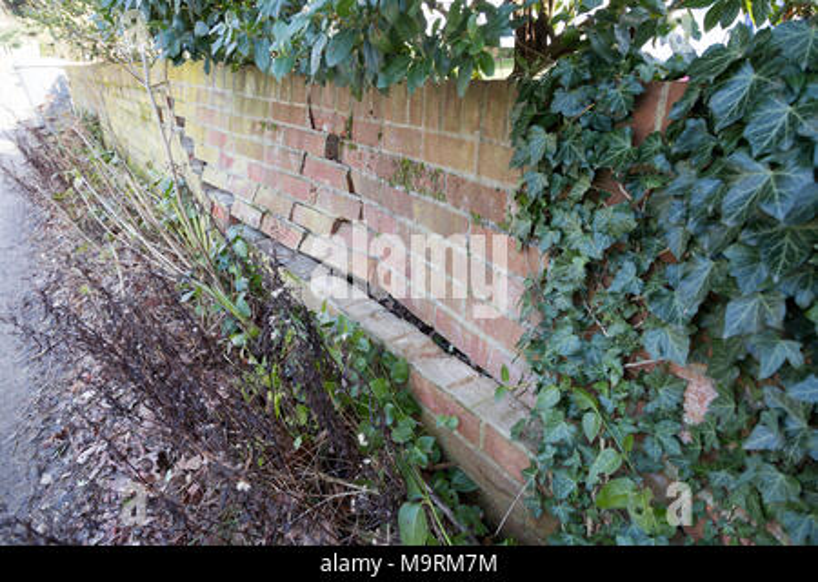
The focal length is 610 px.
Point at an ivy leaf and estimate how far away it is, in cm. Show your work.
Position in the image: (768, 190)
Edge pixels: (728, 191), (817, 190)
Size in pixels = √((817 - 728)² + (191 - 190)²) = 89 px
True size ≈ 9.0 cm
Distance from the camera = focal length × true size / size in pixels = 610 × 9.0 / 89 = 61.7 cm
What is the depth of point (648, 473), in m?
0.819
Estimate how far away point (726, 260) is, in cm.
67.7
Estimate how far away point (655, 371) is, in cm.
78.4
